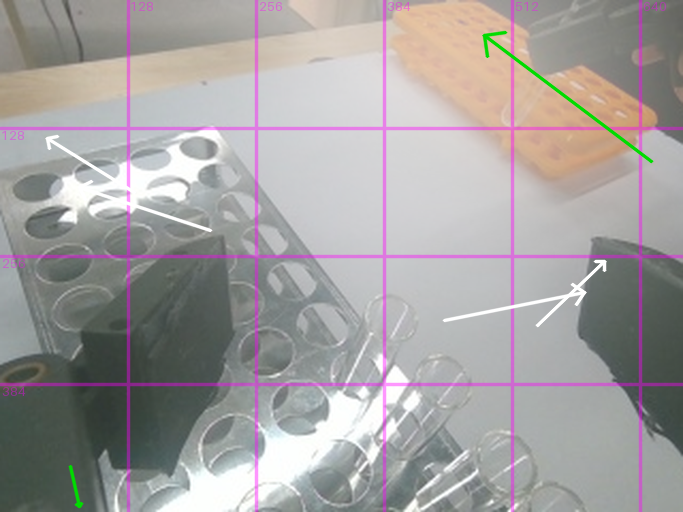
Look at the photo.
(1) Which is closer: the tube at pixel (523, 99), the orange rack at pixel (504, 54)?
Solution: tube
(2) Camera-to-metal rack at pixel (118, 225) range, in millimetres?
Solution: 191
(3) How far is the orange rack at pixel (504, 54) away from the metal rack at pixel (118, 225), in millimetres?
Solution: 392
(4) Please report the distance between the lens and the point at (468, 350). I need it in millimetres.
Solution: 262
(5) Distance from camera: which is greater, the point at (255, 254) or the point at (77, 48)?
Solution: point at (77, 48)
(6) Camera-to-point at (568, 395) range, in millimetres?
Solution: 251
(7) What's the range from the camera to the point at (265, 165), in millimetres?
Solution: 346
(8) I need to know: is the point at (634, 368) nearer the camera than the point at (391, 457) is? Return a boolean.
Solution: true
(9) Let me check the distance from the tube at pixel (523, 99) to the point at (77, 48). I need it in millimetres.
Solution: 1525
